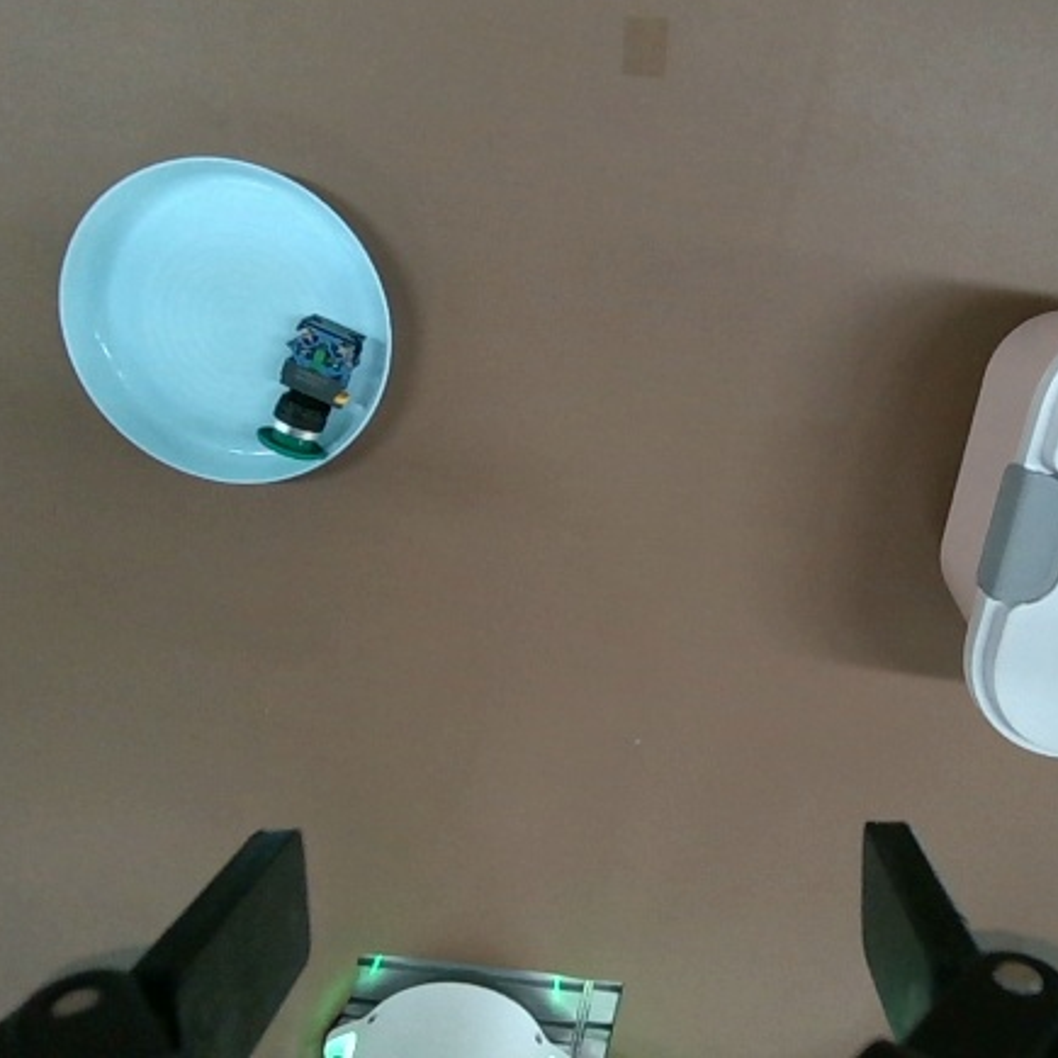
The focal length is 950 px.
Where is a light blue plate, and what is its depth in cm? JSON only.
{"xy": [195, 266], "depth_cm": 52.7}
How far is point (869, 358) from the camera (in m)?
0.56
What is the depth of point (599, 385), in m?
0.56
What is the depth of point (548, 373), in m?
0.56
